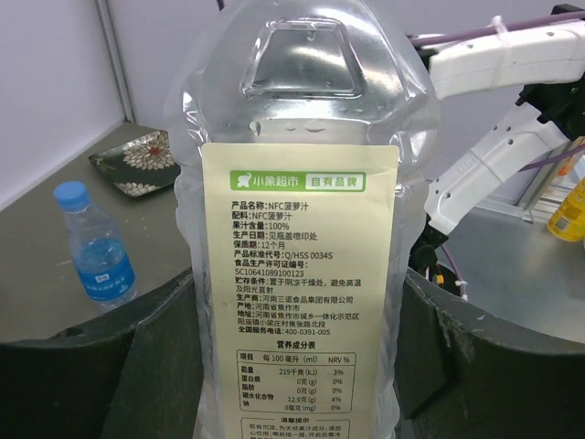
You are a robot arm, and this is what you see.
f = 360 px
camera to the orange bottle @ (x=569, y=212) distance pls
The depth is 70.6 cm.
camera to pixel (x=467, y=154) distance pls
The depth is 49.3 cm.
camera to pixel (x=285, y=75) distance pls
The depth is 9.2 cm.
camera to pixel (x=189, y=315) distance pls
The depth is 11.2 cm.
camera to pixel (x=462, y=235) distance pls
The depth is 72.9 cm.
